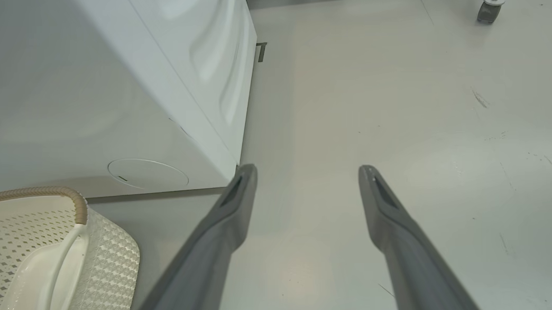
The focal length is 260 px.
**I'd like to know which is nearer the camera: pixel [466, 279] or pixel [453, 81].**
Pixel [466, 279]

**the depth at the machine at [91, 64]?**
222mm

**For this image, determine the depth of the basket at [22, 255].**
440mm

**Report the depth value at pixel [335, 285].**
333mm

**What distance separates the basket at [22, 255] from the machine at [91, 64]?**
417mm

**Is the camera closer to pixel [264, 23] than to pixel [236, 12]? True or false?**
False

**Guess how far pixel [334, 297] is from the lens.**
326mm

